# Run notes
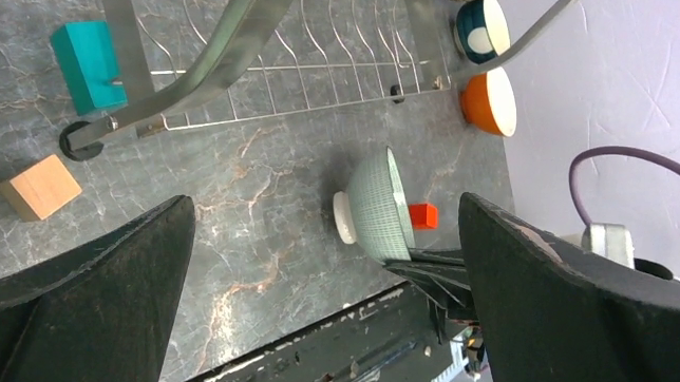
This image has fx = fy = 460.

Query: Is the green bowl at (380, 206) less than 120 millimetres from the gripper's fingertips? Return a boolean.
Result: false
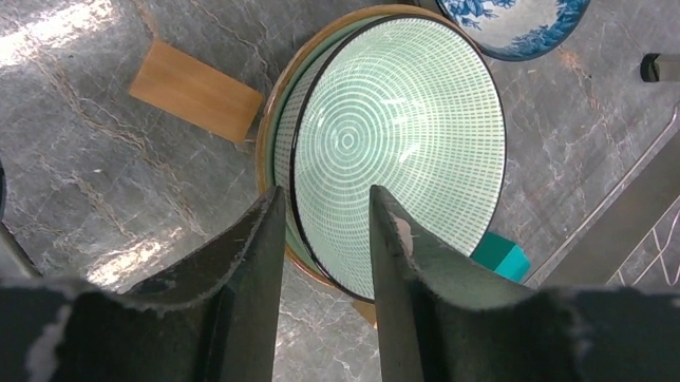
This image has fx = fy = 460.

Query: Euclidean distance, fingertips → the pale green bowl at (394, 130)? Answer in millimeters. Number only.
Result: 84
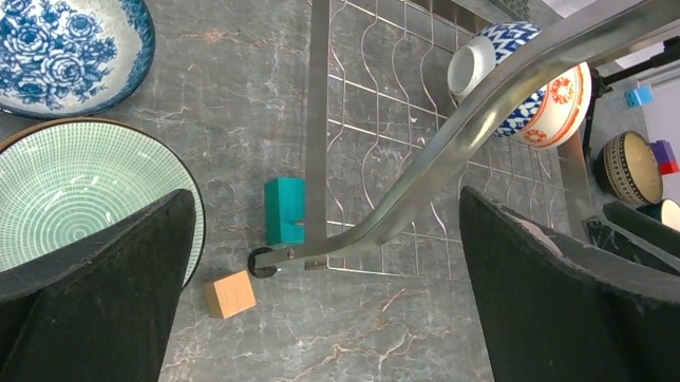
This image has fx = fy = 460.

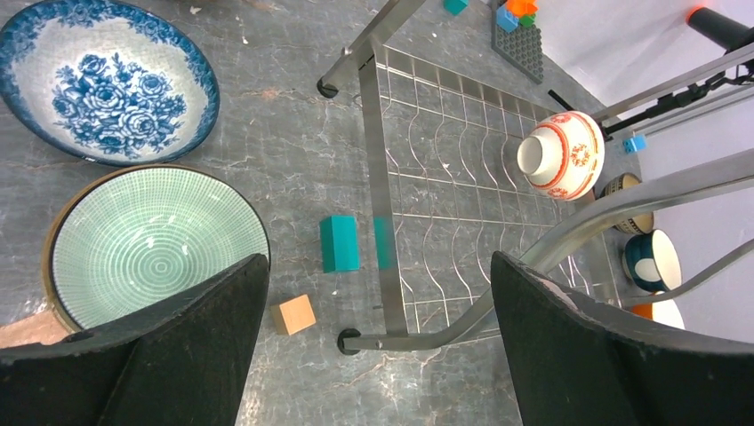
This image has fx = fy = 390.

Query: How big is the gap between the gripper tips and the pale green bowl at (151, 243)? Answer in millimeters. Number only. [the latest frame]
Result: 186
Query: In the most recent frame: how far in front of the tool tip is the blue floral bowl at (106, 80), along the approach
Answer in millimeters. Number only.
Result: 174
